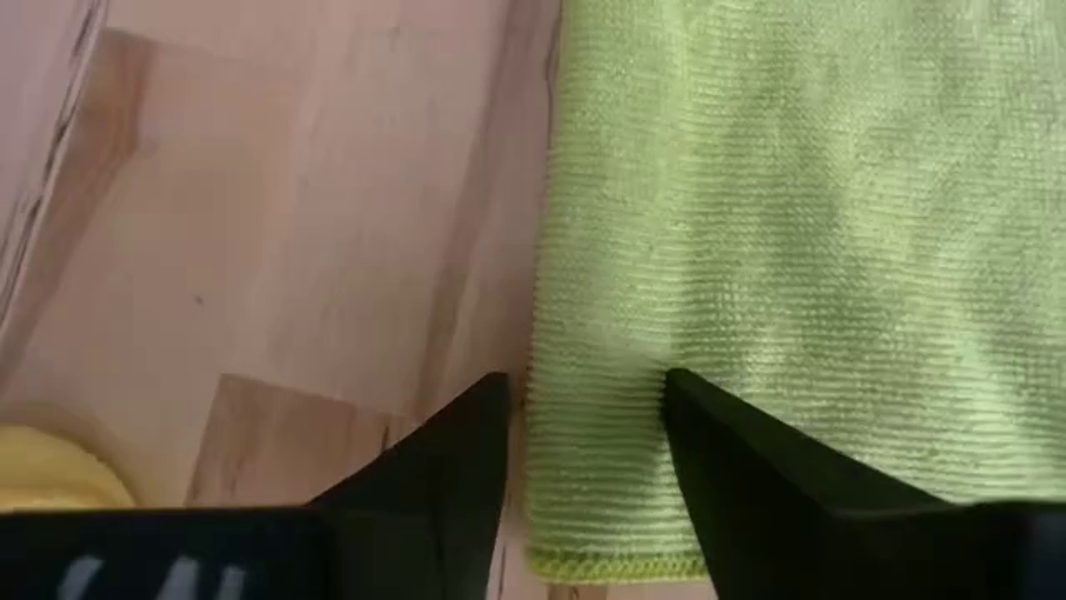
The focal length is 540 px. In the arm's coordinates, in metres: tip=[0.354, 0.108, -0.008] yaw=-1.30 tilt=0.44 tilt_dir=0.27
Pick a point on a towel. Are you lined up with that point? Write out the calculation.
Towel: pixel (805, 240)
Spot straight below the gripper: (594, 394)
Offset right in the image ≈ 0.043 m
Offset up in the image ≈ 0.031 m
Image right, in the arm's axes = (cos(yaw), sin(yaw)) = (cos(-1.30), sin(-1.30)) = (0.267, -0.964)
Image up, in the arm's axes = (-sin(yaw), cos(yaw)) = (0.964, 0.267)
Move = offset right × image right + offset up × image up = 0.043 × (0.267, -0.964) + 0.031 × (0.964, 0.267) = (0.041, -0.033) m
Target = tip + move = (0.354, 0.108) + (0.041, -0.033) = (0.395, 0.075) m
Length of the move = √(0.041² + (-0.033)²) = 0.053 m
Lined up (within 0.02 m)? 0.053 ≥ 0.02, so no
